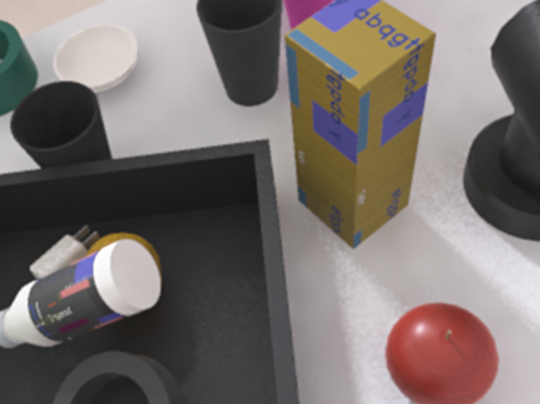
What's the camera's distance to pixel (390, 246)? I need it in inches.
22.5 in

Tell me the distance from the viewpoint to the bottle @ (81, 297). I need it in inches.
17.6 in

pixel (439, 119) further from lens than pixel (301, 107)
yes

how much behind pixel (214, 188) is pixel (279, 94)
I need it in inches.
3.8 in

How far is the bottle @ (81, 297) away from pixel (301, 107)? I need it in inches.
8.0 in

Order pixel (335, 123) and the cup @ (246, 48) by distance to the camera: which is closest?
pixel (335, 123)

